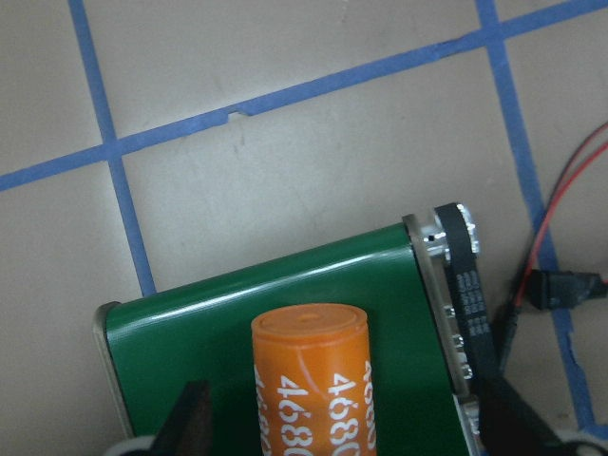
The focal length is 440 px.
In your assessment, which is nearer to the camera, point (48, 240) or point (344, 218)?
point (344, 218)

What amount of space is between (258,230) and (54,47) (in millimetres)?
179

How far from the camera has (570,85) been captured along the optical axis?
244 millimetres

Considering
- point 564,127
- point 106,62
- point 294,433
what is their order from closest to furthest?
point 294,433
point 564,127
point 106,62

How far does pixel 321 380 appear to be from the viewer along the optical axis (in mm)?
154

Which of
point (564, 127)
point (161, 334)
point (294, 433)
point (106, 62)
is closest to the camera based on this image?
point (294, 433)

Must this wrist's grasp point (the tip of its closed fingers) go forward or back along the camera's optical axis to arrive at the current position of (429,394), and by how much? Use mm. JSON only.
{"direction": "forward", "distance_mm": 33}

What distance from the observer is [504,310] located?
256mm

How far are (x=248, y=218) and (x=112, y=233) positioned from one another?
0.09 meters

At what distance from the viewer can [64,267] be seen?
0.955 ft

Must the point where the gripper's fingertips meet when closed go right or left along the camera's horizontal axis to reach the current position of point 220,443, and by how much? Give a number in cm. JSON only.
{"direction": "left", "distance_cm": 5.3}

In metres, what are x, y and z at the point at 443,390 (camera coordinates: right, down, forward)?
(0.060, 0.070, 0.192)

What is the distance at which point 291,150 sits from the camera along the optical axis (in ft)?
0.88

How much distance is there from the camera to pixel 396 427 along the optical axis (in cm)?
19.6

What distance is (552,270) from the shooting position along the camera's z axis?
0.818 ft

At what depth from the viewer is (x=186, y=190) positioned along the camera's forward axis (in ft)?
0.91

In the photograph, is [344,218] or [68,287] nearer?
[344,218]

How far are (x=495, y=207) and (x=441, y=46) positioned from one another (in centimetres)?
9.8

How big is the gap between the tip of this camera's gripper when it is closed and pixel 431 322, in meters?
0.06

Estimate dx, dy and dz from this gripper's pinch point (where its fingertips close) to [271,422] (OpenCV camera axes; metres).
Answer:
(-0.025, 0.013, 0.002)

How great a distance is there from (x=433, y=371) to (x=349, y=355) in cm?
5.6

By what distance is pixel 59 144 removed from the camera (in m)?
0.29

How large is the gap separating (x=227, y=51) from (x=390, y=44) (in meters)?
0.10

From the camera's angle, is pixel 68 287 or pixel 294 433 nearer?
pixel 294 433

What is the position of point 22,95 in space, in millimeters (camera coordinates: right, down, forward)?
(-187, -89, 289)

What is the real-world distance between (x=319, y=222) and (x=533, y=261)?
0.408 feet

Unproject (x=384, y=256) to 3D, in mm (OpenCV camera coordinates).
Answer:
(34, 12, 193)
